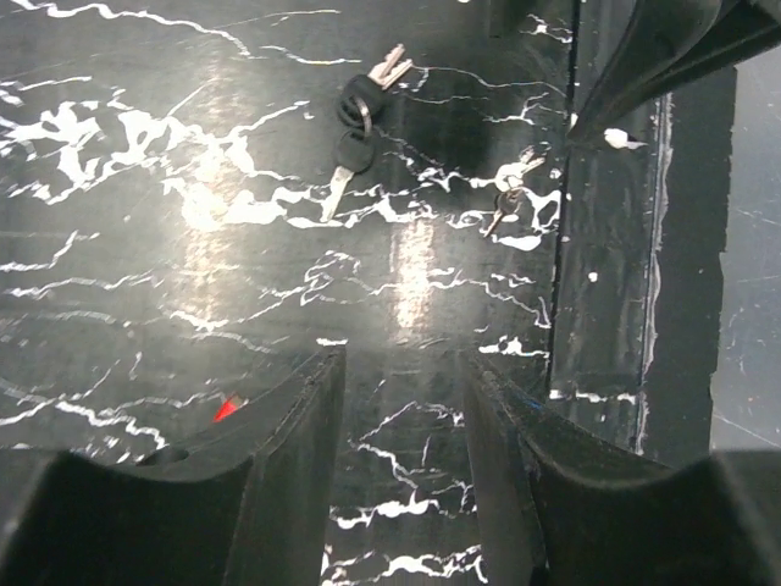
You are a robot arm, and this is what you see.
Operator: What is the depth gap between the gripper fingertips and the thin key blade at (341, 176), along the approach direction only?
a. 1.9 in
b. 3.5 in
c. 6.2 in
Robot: c.
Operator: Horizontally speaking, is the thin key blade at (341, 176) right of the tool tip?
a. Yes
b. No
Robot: b.
